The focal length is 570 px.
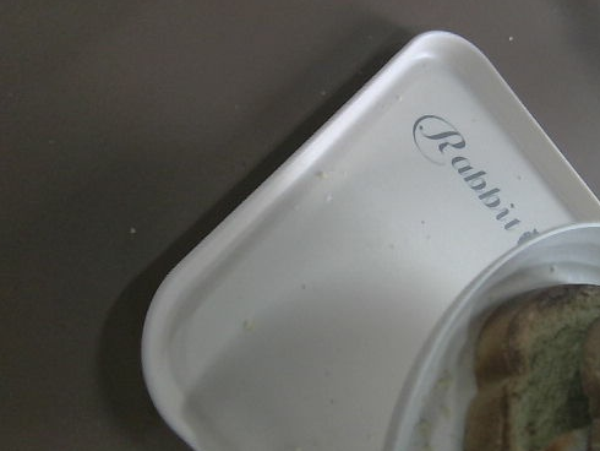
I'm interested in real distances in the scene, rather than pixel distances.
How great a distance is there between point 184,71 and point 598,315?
17.0cm

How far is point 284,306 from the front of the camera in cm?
21.2

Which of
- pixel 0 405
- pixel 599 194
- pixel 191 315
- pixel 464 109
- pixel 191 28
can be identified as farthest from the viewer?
pixel 599 194

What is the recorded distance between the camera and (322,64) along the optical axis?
0.826ft

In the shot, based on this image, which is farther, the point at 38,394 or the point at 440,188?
the point at 440,188

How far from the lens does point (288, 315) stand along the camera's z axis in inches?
8.33

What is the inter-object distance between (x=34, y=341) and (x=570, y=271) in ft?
0.611

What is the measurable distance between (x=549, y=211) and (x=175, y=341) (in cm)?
20.6

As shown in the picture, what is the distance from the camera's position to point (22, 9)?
19.9cm

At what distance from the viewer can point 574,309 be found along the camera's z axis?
0.180 m

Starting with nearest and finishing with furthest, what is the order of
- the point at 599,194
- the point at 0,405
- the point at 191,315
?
1. the point at 0,405
2. the point at 191,315
3. the point at 599,194

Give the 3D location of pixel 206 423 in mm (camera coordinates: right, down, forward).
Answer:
(-31, 65, 187)

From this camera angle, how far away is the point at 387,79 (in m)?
0.257

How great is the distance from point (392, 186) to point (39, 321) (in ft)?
0.484

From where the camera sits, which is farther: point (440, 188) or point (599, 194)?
point (599, 194)

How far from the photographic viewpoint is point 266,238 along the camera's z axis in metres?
0.215

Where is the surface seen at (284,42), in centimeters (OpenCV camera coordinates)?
(-0.6, -7.8, 24.6)

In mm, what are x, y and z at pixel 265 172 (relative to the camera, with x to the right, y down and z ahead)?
(-14, -21, 225)

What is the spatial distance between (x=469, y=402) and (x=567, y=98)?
8.84 inches

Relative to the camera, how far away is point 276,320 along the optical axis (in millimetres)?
209

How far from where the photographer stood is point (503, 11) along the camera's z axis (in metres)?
0.322

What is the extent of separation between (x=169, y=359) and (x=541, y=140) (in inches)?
8.53

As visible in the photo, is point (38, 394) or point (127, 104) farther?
point (127, 104)
